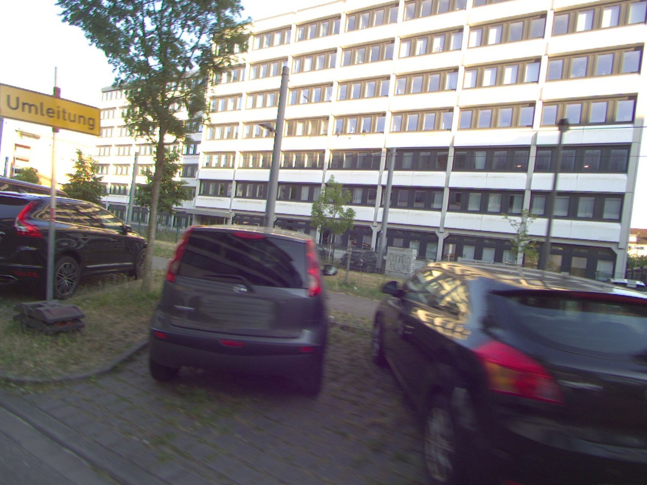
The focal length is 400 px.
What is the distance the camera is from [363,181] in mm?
35991

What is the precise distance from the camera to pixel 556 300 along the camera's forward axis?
7.63ft

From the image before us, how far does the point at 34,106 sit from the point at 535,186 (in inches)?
1188

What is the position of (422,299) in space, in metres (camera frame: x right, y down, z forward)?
(1.05, 0.58, 4.17)

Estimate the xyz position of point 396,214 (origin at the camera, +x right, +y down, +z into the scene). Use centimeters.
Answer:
(626, -226, 3403)

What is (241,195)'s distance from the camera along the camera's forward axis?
46111 mm

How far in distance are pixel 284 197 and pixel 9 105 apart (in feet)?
122

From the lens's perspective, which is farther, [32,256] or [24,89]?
[32,256]

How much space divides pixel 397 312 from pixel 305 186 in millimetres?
36441

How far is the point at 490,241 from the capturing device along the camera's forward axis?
30384 millimetres

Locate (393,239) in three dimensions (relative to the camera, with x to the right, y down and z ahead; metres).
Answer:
(6.09, -0.27, 34.56)

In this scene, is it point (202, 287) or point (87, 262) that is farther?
point (87, 262)

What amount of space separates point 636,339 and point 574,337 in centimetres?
46

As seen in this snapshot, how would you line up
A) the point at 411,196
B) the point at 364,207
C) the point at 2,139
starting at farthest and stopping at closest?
the point at 364,207, the point at 411,196, the point at 2,139

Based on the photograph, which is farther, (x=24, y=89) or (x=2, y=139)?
(x=2, y=139)

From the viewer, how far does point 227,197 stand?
4591cm

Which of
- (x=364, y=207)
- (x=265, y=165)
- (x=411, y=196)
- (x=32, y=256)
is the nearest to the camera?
(x=32, y=256)

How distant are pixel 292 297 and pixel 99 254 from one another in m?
5.84

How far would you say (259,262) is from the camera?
3.80m

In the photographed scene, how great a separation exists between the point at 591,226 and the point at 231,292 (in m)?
29.7

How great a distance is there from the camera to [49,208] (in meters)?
4.47

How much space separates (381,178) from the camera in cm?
3521

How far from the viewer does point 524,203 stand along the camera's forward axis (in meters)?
28.8
